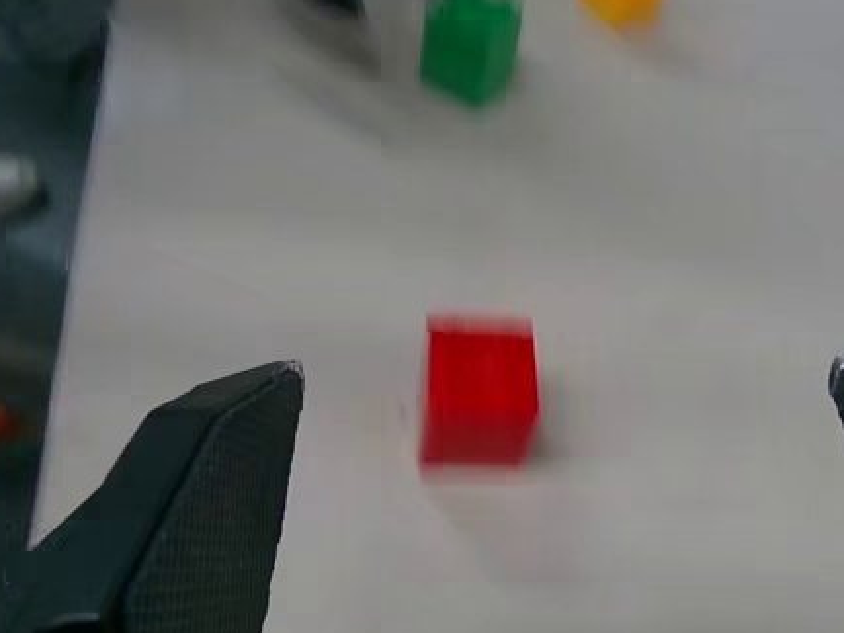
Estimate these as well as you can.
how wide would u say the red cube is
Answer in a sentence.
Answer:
It's about 1.2 inches across.
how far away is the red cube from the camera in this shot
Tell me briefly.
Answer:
Approximately 8.0 inches.
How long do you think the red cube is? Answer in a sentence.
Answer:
I'd put the red cube at 1.7 inches.
